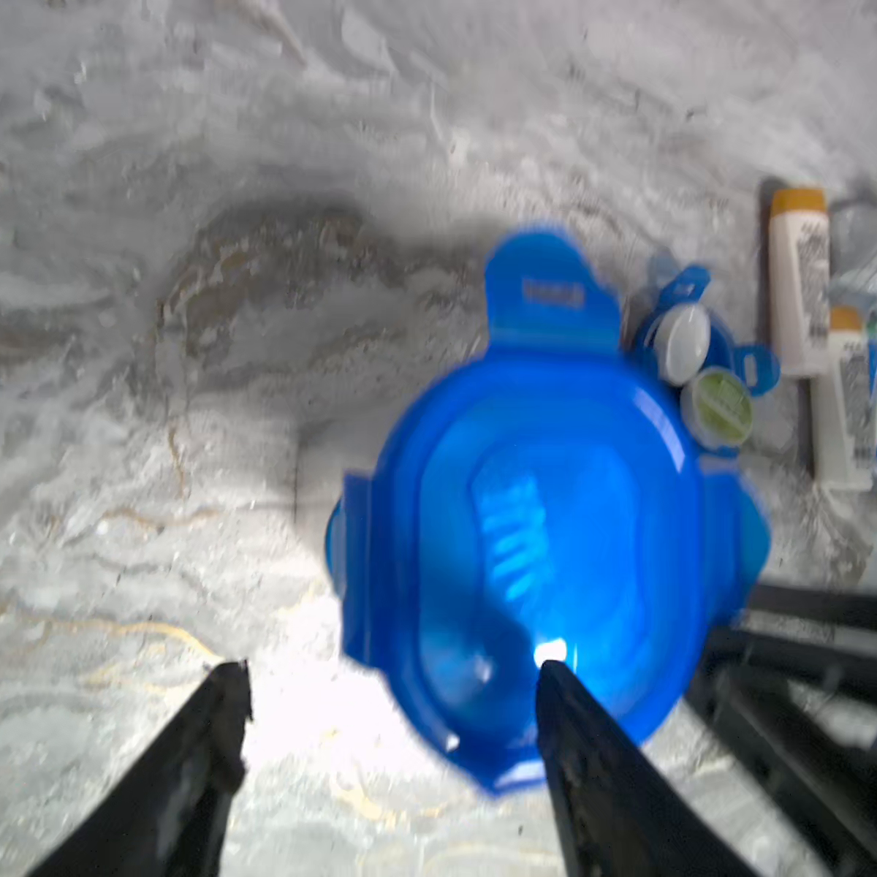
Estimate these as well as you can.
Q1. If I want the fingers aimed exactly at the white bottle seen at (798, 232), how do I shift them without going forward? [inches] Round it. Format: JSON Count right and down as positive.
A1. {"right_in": 11, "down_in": -2}

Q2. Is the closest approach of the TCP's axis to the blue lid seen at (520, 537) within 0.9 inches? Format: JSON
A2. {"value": false}

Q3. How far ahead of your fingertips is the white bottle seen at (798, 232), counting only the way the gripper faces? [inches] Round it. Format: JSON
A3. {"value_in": 11}

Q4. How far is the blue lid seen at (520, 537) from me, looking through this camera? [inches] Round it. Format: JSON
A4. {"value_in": 5}

